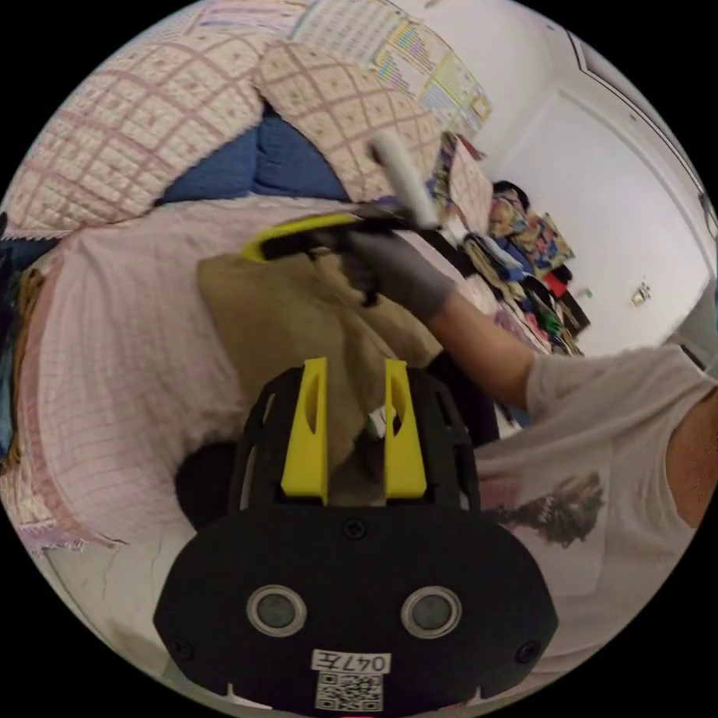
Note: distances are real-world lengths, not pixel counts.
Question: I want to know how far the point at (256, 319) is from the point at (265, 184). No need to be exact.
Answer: Approx. 74 cm.

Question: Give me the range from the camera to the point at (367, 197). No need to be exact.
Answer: Approx. 92 cm.

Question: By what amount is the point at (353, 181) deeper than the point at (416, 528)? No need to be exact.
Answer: Approx. 75 cm.

